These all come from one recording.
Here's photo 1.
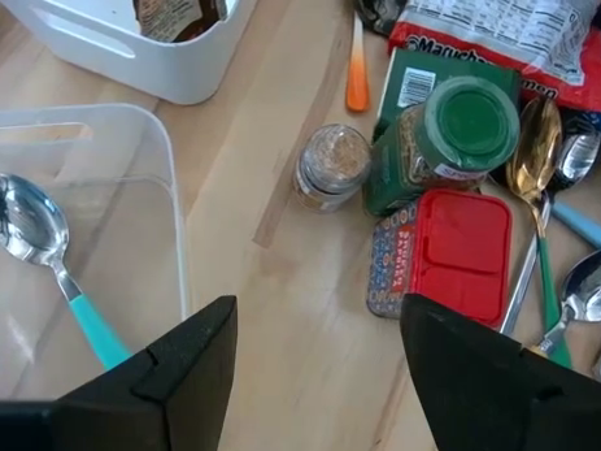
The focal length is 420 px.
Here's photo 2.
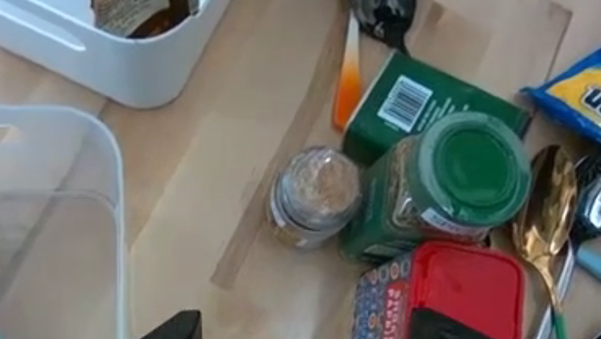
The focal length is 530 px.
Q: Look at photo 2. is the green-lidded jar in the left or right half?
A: right
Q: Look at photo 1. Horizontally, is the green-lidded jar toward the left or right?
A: right
